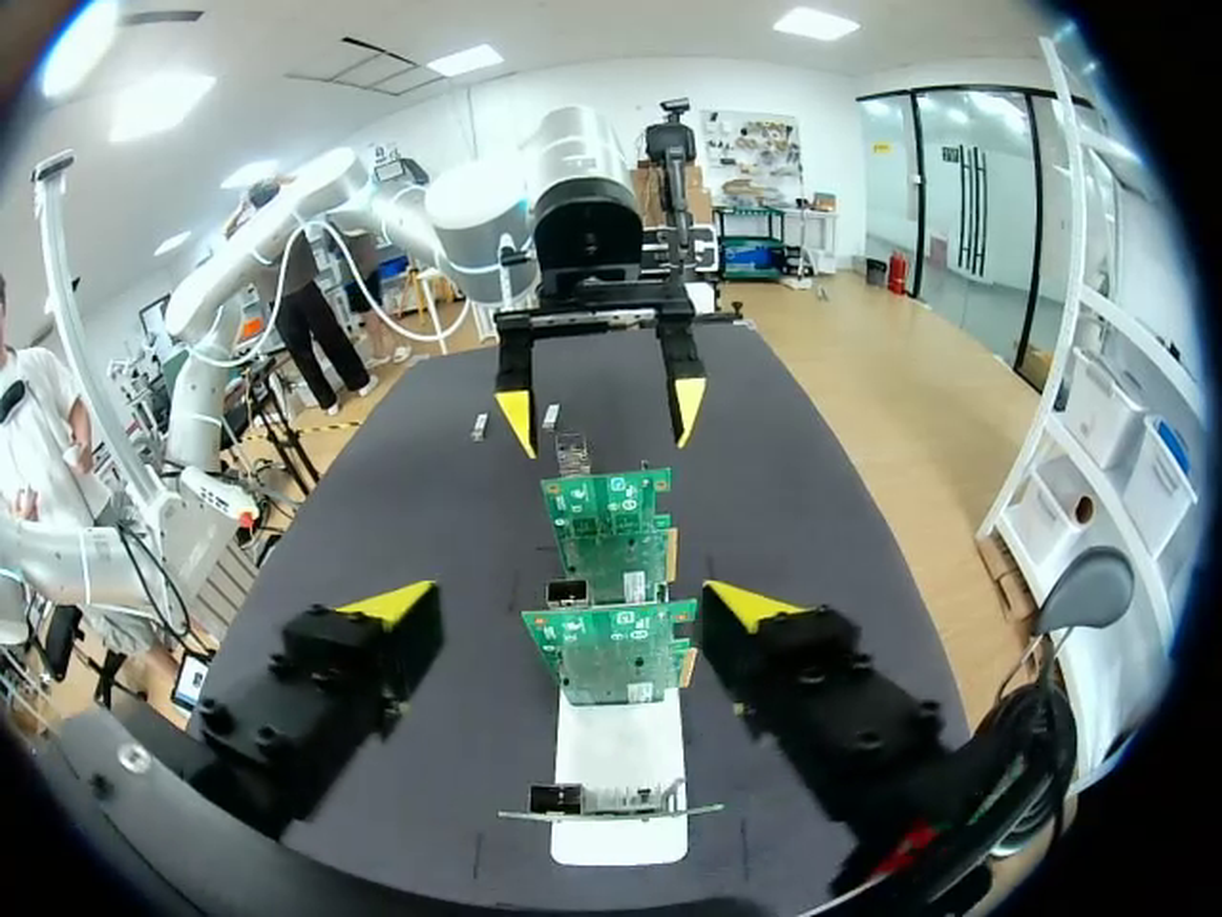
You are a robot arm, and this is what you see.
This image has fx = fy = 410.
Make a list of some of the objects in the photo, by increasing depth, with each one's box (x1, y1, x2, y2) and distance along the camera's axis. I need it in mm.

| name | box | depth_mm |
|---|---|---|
| green circuit board | [523, 600, 699, 705] | 157 |
| green circuit board | [542, 468, 670, 606] | 220 |
| red fire extinguisher | [888, 250, 907, 294] | 2811 |
| white pegboard | [699, 109, 806, 206] | 2851 |
| white metal shelf | [779, 208, 838, 275] | 3360 |

